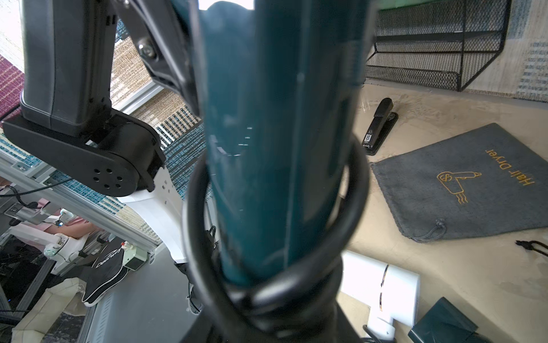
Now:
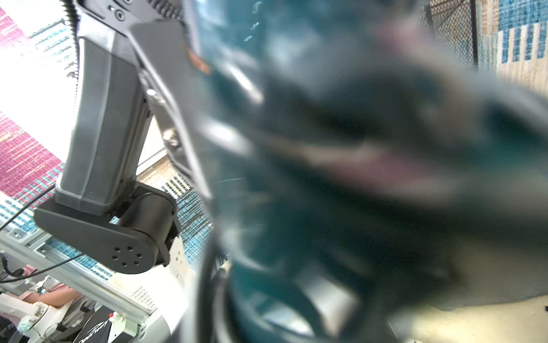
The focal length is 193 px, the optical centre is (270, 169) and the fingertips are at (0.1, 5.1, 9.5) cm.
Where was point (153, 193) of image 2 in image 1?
[132, 122]
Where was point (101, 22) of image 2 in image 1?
out of view
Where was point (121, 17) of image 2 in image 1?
out of view
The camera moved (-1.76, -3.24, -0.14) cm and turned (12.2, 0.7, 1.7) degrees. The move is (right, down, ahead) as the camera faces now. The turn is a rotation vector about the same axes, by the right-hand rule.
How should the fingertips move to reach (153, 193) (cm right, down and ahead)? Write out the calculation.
Same point in image 1: (132, 122)
Lens distortion: small, but non-square pixels can throw off triangulation
Depth ≈ 28.6 cm
Right of the camera ≈ -17.5 cm
Down from the camera ≈ 3.2 cm
Offset = (right, down, depth) - fingertips = (-17.5, 3.2, 28.6) - (0.1, 5.1, 9.5) = (-17.6, -1.9, 19.1) cm
Would closing now pinch that exact spot? no
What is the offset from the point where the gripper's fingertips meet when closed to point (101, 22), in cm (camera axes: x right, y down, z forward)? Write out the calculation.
Same point in image 1: out of view, so can't triangulate
Depth ≈ 14.2 cm
Right of the camera ≈ -12.6 cm
Down from the camera ≈ -10.2 cm
Offset = (right, down, depth) - fingertips = (-12.6, -10.2, 14.2) - (0.1, 5.1, 9.5) = (-12.7, -15.3, 4.7) cm
Would closing now pinch that exact spot? no
